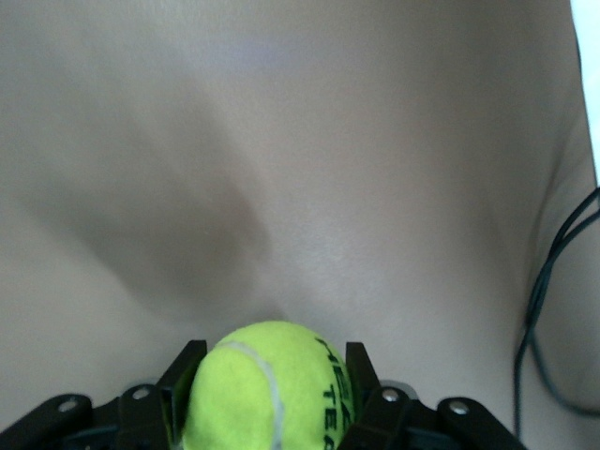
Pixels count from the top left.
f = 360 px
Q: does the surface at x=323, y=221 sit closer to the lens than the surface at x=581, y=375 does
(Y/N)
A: Y
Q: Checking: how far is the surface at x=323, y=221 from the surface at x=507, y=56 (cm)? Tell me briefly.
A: roughly 14.8 centimeters
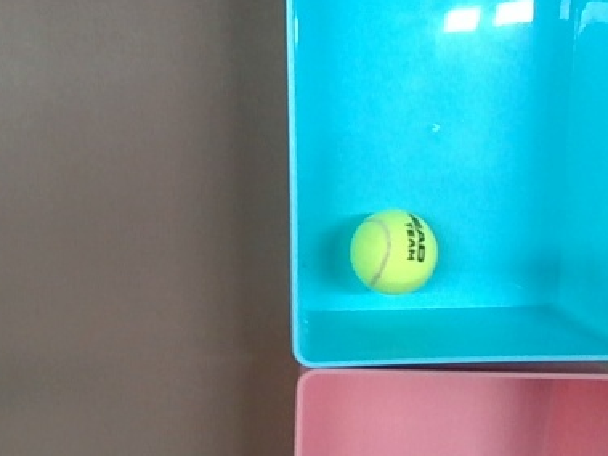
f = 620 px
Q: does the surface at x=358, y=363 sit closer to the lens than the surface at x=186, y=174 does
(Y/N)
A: Y
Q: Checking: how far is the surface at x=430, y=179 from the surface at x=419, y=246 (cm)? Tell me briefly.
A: roughly 7.9 centimeters
